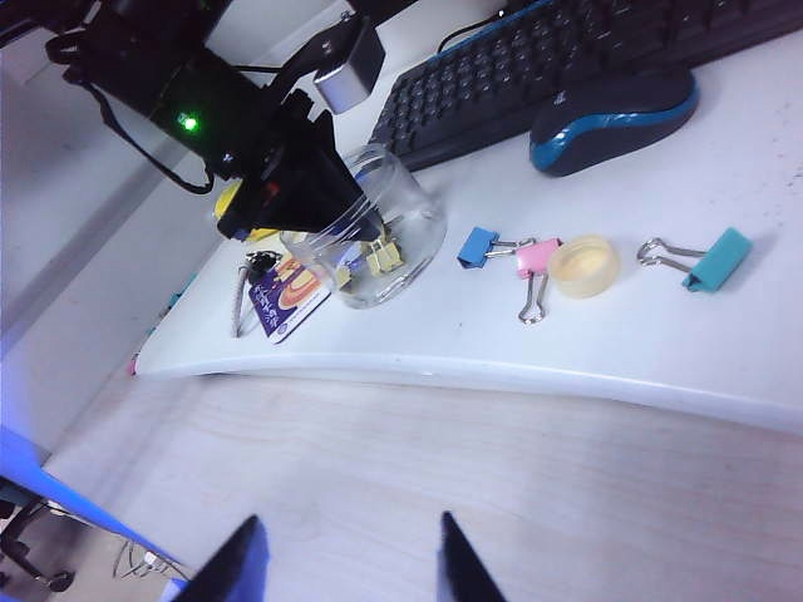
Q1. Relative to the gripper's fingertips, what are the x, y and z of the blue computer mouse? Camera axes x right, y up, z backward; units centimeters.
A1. (11.9, 13.8, -21.9)

